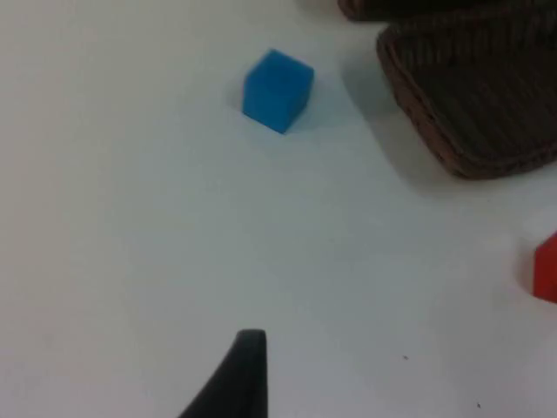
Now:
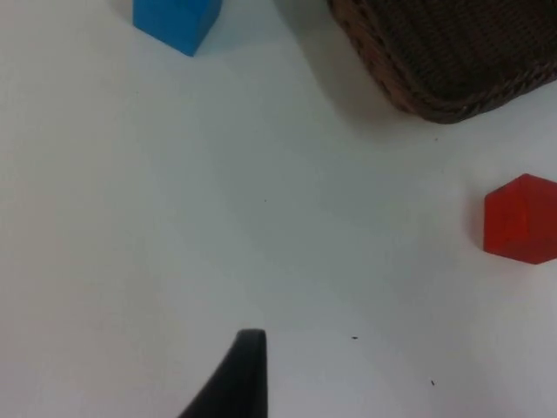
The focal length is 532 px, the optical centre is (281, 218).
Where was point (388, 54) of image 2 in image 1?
[437, 126]
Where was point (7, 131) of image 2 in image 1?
[147, 182]
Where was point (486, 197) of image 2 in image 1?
[535, 249]
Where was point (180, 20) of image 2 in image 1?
[276, 105]
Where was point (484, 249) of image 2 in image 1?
[533, 294]
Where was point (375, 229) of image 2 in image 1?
[430, 270]
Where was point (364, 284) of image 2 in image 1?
[419, 314]
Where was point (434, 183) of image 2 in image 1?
[486, 236]
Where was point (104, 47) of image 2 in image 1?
[219, 127]
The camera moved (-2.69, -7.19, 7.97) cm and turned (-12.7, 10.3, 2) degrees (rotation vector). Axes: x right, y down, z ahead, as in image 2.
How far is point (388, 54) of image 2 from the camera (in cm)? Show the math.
In image 1: (437, 126)
Lens distortion: small
With the camera's turn undone = (437, 126) rotated by (12.7, -10.3, -2) degrees = (338, -1)
Parallax in y = -1 − 54 = -55 px
Pixels from centre = -1 − 218 = -219 px
Depth = (focal length × move down − pixels from centre × move ahead) ÷ parallax = (532 × (-7.19) − (-219) × 7.97) ÷ (-55) = (-3825.08 − (-1745.43)) ÷ (-55) = -2079.65 ÷ (-55) = 37.8 cm
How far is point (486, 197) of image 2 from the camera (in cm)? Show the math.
In image 1: (535, 249)
Lens distortion: small
With the camera's turn undone = (535, 249) rotated by (12.7, -10.3, -2) degrees = (427, 125)
Parallax in y = 125 − 197 = -72 px
Pixels from centre = 125 − 218 = -93 px
Depth = (focal length × move down − pixels from centre × move ahead) ÷ parallax = (532 × (-7.19) − (-93) × 7.97) ÷ (-72) = (-3825.08 − (-741.21)) ÷ (-72) = -3083.87 ÷ (-72) = 42.8 cm
